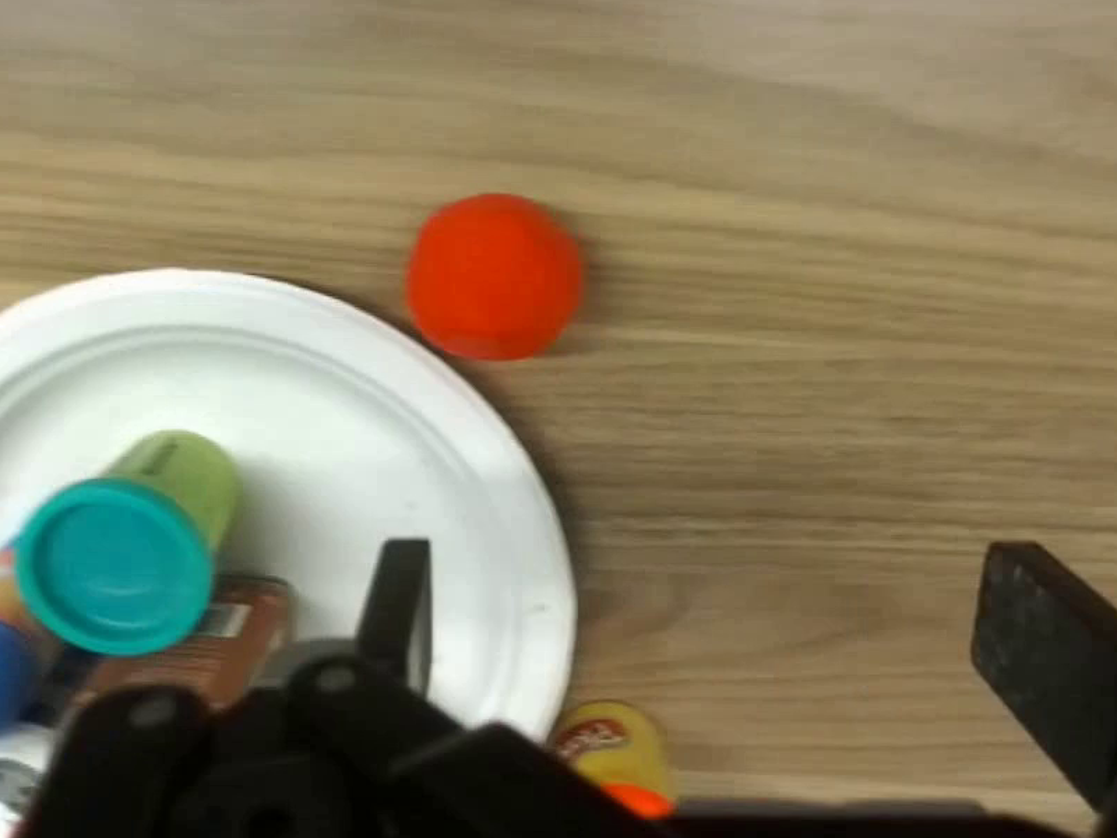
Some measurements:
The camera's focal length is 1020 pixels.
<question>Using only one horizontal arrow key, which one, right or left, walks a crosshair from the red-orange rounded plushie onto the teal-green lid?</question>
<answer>left</answer>
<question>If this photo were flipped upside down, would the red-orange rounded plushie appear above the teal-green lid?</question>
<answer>no</answer>
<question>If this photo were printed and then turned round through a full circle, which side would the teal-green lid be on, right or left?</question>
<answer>left</answer>
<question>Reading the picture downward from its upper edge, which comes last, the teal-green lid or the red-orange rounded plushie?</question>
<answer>the teal-green lid</answer>
